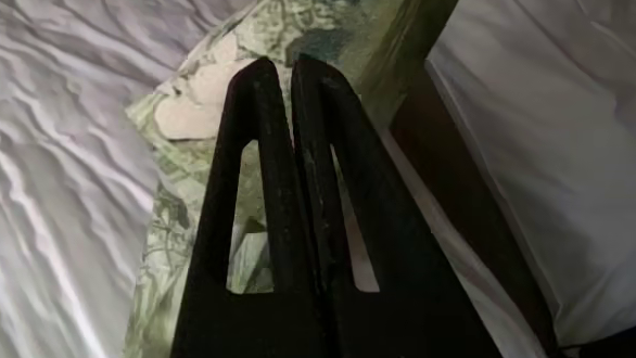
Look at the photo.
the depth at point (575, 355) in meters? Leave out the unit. 1.62
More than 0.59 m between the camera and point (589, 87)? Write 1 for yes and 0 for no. 1
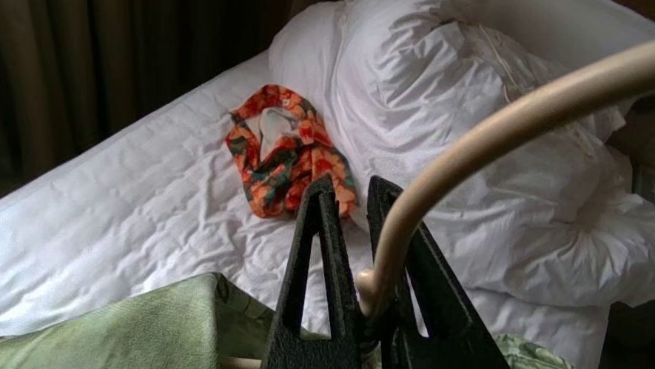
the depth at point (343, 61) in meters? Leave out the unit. 1.15
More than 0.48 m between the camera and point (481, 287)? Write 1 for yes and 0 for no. 1
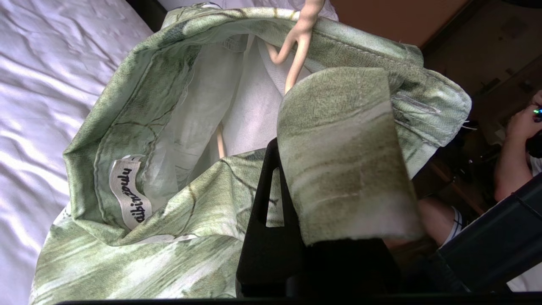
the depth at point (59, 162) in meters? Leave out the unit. 0.42
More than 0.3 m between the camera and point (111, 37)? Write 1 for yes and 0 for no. 1
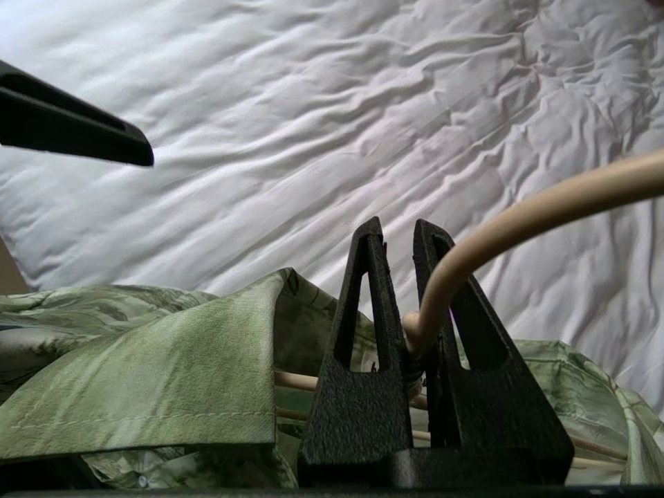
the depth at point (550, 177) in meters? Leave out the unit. 0.58
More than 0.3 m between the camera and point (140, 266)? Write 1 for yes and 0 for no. 1
